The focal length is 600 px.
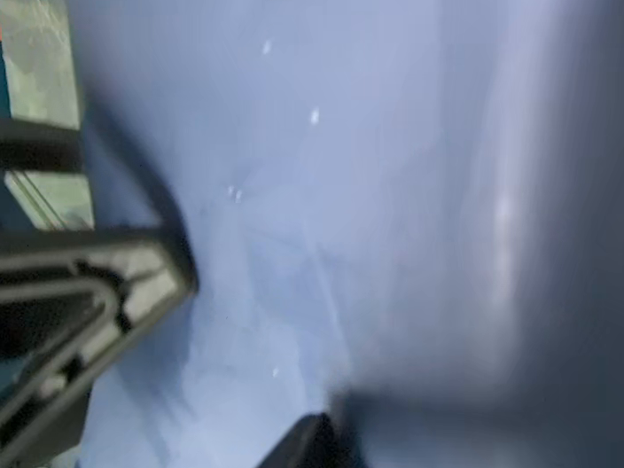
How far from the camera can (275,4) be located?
0.08 meters

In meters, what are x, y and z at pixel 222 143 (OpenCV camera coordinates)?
(-0.013, -0.014, 0.107)

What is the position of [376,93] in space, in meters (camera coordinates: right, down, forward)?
(0.007, -0.014, 0.067)

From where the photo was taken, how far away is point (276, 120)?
8.7 centimetres

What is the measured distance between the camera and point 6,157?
182mm

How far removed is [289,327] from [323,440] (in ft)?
0.06

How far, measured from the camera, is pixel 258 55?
85 mm

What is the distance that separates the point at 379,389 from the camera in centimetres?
9.3

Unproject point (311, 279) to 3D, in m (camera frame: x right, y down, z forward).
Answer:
(0.001, 0.006, 0.098)

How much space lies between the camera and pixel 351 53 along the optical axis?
0.07m

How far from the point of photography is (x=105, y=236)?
14.0 centimetres

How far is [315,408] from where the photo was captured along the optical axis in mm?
112

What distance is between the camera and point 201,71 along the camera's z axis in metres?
0.10
